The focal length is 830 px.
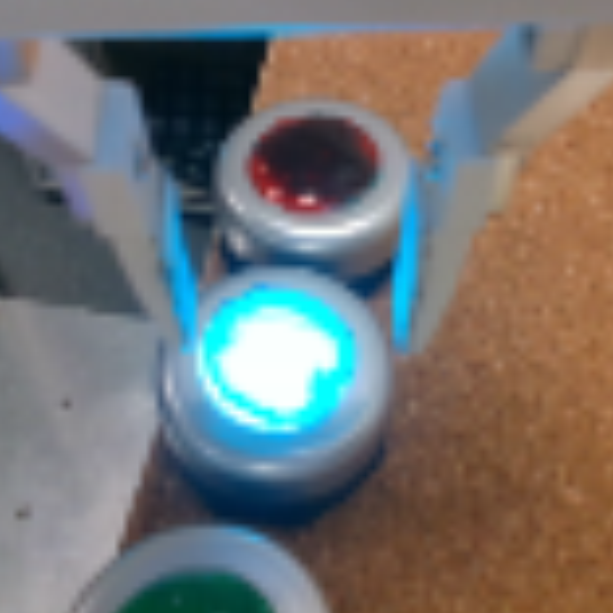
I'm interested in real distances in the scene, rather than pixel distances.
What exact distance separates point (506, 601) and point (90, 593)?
0.370 feet

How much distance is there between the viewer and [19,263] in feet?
5.416

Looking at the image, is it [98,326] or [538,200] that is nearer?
[538,200]

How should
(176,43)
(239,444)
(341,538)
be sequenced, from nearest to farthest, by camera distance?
1. (239,444)
2. (341,538)
3. (176,43)

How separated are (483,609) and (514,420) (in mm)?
60

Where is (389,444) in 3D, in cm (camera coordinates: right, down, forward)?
(2.6, 4.3, 25.9)

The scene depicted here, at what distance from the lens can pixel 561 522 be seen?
0.245 m

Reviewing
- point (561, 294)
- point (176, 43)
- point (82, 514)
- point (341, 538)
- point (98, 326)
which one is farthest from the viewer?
point (176, 43)

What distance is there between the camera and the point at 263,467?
0.720ft

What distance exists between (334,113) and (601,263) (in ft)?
0.359

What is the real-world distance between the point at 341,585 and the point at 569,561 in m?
0.066

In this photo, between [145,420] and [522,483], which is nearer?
[522,483]

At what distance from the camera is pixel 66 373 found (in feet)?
2.359

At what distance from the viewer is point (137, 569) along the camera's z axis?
0.672 ft

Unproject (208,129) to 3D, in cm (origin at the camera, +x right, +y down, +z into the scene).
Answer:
(-20.3, -36.8, 171.8)

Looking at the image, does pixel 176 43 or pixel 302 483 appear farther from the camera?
pixel 176 43

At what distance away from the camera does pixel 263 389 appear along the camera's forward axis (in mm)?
224

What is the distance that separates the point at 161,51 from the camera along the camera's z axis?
1842 mm

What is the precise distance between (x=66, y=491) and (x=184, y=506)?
452 mm

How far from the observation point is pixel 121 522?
648 mm

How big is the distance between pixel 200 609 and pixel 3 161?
175.7 cm

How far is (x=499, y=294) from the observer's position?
289mm

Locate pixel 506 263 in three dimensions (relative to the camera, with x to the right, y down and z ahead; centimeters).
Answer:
(7.2, -1.6, 29.6)
